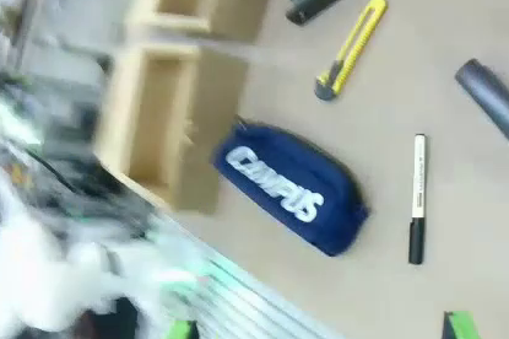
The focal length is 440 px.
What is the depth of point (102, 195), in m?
2.447
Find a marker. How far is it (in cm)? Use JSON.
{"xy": [421, 144], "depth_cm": 45.3}
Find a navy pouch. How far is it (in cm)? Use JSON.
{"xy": [292, 181], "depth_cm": 51.8}
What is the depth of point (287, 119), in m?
0.594
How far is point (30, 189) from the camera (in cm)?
206.6
